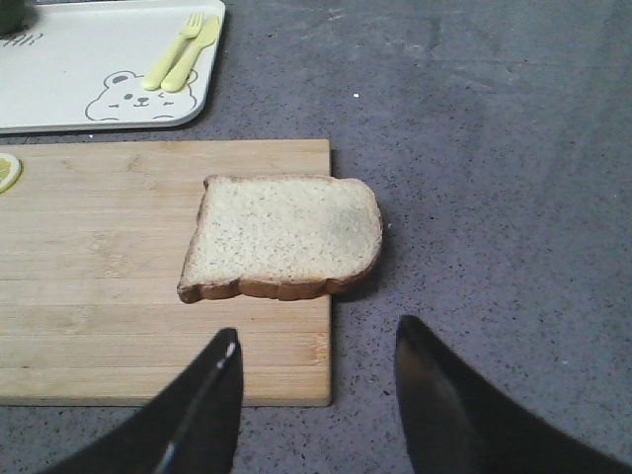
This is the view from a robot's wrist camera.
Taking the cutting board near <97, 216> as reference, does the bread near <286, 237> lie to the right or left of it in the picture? right
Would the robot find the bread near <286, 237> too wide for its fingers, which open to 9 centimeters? yes
